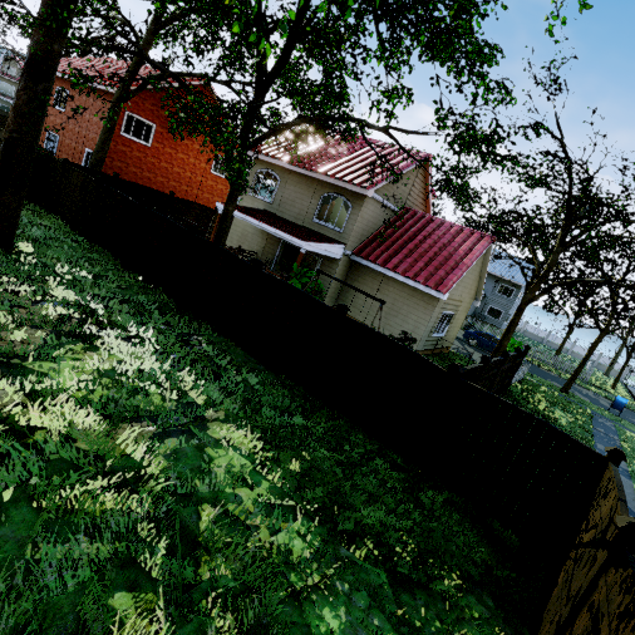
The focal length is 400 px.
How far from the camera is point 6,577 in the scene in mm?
3904

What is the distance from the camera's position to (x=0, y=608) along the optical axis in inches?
143

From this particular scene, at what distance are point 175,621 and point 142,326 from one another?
7871 millimetres

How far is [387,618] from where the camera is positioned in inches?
196

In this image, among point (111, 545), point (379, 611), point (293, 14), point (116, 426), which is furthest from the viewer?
point (293, 14)

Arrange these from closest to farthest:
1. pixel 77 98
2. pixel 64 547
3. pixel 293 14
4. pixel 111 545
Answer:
pixel 64 547, pixel 111 545, pixel 293 14, pixel 77 98

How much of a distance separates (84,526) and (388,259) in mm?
16947

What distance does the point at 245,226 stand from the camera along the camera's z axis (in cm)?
2351

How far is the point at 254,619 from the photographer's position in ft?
14.2

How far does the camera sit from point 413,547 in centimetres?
614

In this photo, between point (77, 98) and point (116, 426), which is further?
point (77, 98)

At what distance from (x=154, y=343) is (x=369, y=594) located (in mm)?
7112

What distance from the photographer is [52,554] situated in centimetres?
408

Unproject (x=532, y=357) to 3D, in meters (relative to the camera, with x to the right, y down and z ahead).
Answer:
(21.07, 3.83, 38.49)

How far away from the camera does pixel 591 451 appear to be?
6791mm

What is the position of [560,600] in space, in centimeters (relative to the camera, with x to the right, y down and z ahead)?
(314, 364, 504)

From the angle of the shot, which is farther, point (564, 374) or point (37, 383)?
point (564, 374)

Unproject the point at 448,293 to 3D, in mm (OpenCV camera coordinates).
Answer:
(6202, -1159, 18694)

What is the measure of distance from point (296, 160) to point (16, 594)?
20704mm

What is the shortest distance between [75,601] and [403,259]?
17.7 metres

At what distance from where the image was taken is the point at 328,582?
5086 millimetres

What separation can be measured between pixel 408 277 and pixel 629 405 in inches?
1079

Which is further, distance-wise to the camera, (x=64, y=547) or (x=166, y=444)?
(x=166, y=444)
